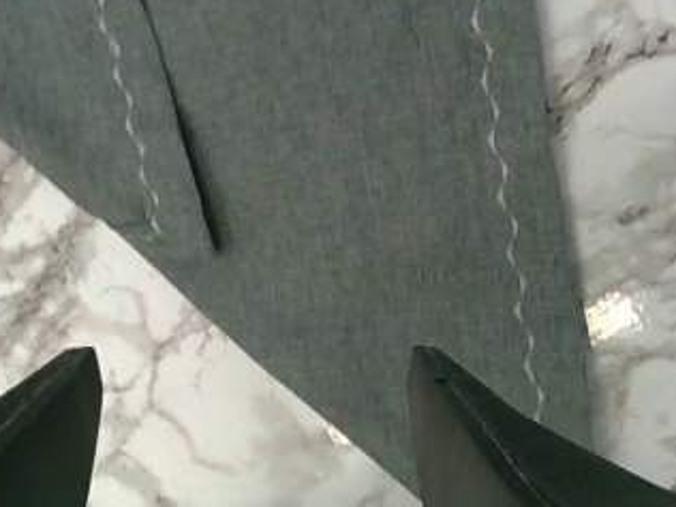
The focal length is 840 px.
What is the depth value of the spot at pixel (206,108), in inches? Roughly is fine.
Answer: 14 in
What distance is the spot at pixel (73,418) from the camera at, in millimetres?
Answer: 127 mm
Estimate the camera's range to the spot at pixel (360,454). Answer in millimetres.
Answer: 393 mm
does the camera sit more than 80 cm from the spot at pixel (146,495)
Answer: No
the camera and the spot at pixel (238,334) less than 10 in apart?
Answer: No
